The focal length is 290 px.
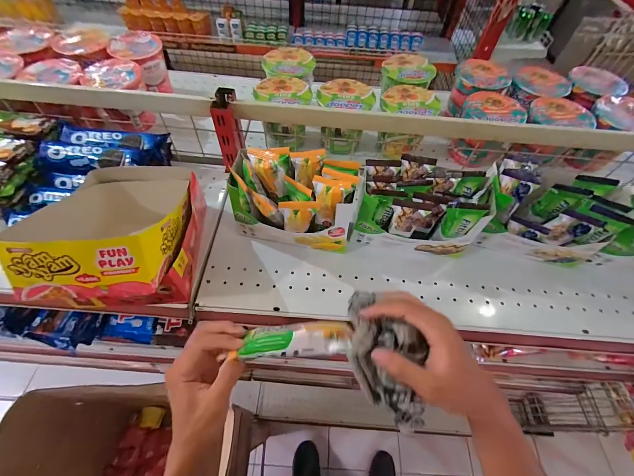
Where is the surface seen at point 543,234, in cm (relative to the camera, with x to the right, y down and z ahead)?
(31.6, -0.5, 40.8)

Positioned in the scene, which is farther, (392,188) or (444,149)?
(444,149)

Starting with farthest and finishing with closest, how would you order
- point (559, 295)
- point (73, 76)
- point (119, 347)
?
1. point (119, 347)
2. point (73, 76)
3. point (559, 295)

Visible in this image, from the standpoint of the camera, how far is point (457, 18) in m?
1.46

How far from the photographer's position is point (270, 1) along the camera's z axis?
1602 mm

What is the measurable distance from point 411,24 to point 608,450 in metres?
2.23

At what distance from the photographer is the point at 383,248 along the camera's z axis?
0.48 metres

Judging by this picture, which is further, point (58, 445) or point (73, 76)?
point (58, 445)

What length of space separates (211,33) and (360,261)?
61.00 inches

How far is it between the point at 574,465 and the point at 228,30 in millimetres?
2554

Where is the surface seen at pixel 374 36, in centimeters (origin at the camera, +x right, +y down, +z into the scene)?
(27.7, -96.8, 141.2)

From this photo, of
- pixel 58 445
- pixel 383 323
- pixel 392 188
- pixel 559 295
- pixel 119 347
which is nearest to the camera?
pixel 383 323

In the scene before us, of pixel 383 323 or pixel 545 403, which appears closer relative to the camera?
pixel 383 323

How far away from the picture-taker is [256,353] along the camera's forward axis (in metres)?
0.30

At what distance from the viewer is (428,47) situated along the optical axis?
1.68 metres

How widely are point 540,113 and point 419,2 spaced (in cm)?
139.6

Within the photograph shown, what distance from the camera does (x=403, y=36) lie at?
1.41 m

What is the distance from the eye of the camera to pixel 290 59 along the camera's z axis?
613mm

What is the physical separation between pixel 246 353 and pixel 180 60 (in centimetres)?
212.9

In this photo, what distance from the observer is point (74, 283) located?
30.2 centimetres

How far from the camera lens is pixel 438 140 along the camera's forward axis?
621 mm

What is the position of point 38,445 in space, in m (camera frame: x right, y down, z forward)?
(-0.561, 0.418, 0.592)

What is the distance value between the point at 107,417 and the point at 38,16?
1842mm
